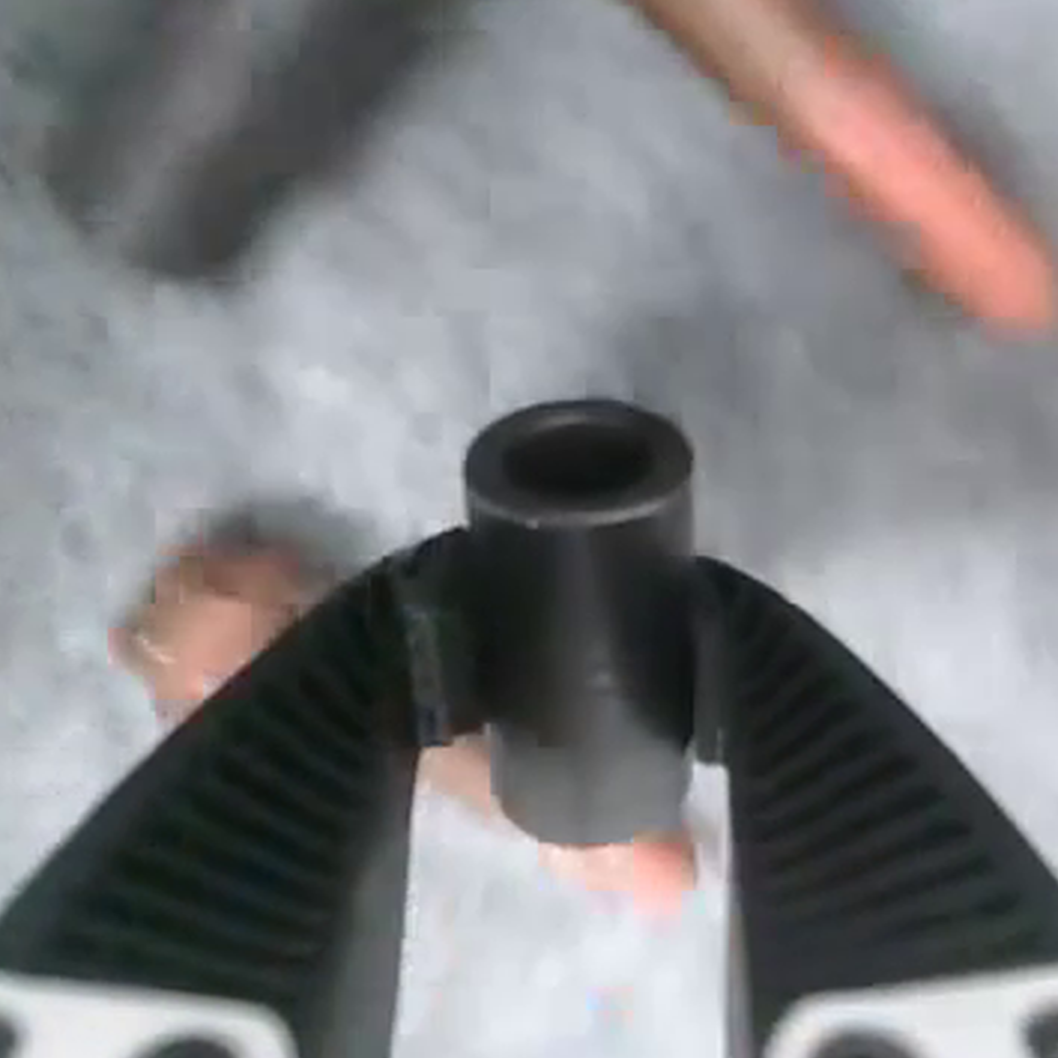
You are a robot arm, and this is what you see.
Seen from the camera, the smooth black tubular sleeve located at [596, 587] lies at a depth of 108 mm.
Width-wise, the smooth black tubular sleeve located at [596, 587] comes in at 18 mm.
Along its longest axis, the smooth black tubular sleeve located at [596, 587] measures 40 mm.
